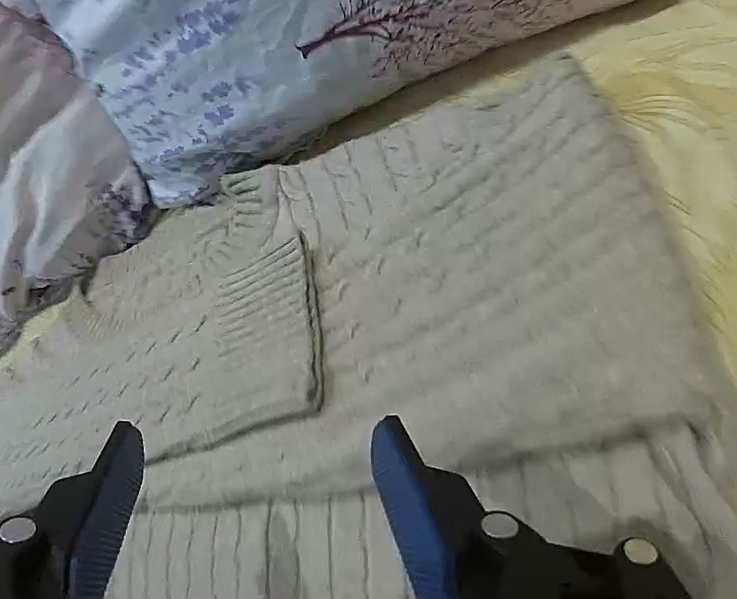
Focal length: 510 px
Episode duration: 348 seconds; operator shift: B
Tell me: the spot at (35, 322) or the spot at (256, 202), which is nearer the camera? spot at (256, 202)
does the camera sit more than 10 cm from the spot at (474, 45)
Return a boolean. true
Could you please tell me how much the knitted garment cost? Sorry, the photo can't show that.
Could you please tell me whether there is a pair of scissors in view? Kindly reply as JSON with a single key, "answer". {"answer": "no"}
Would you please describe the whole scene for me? A beige cable-knit garment lies partly folded on a fluffy, pale yellow surface. Behind it is fabric with a floral and branch pattern in blue, purple and dark red. Two blue and black gripper fingers reach in from the bottom of the photo.
How far is the spot at (191, 15) from where the picture was taken? I need it in centimetres. Just the number. 20.7
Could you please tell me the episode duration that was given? 348 seconds
